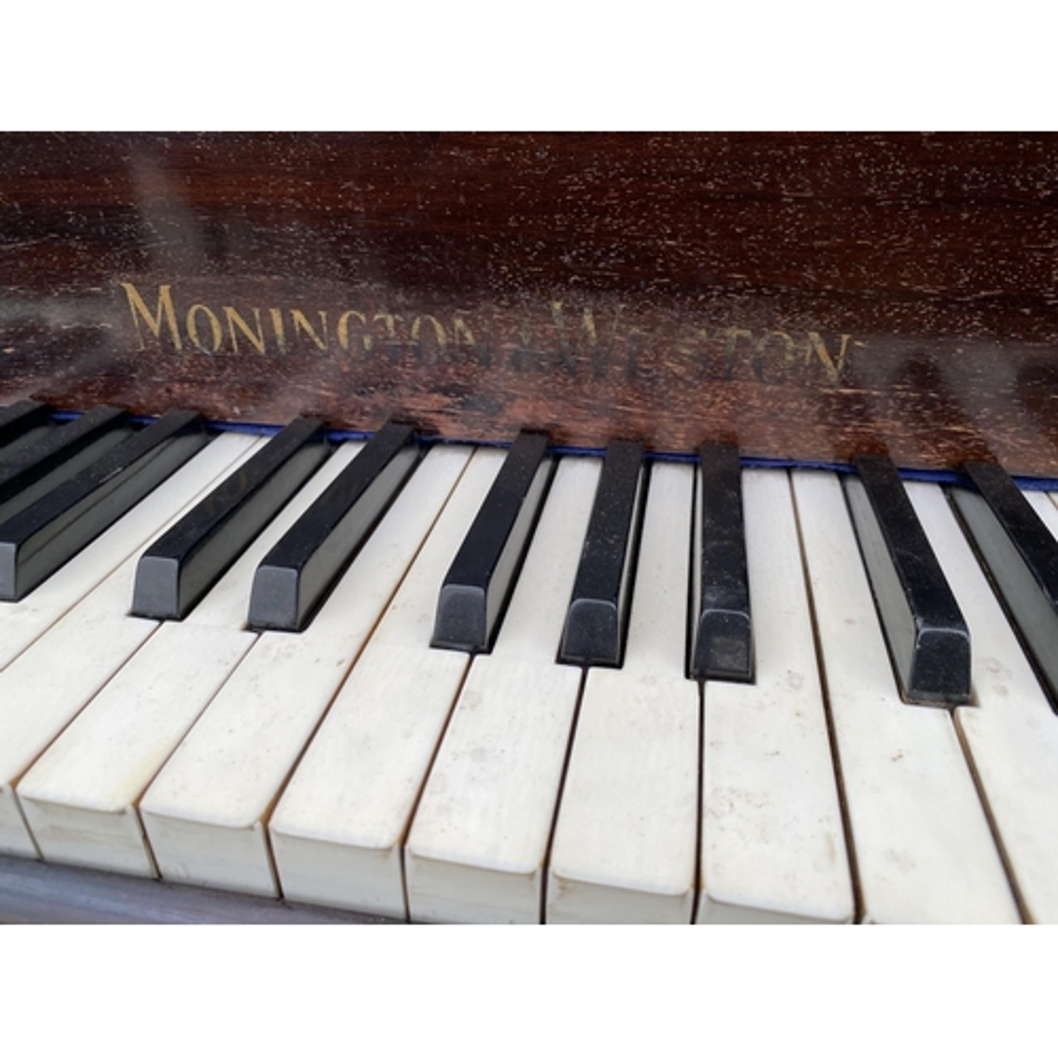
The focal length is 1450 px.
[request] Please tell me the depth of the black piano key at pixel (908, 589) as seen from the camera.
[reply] 12.3 inches.
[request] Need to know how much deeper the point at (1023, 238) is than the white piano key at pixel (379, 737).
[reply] 2.0 inches.
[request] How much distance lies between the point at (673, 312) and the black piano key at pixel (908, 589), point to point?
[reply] 4.0 inches.
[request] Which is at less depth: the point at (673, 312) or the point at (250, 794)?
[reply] The point at (250, 794).
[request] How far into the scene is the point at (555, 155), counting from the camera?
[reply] 14.0 inches.
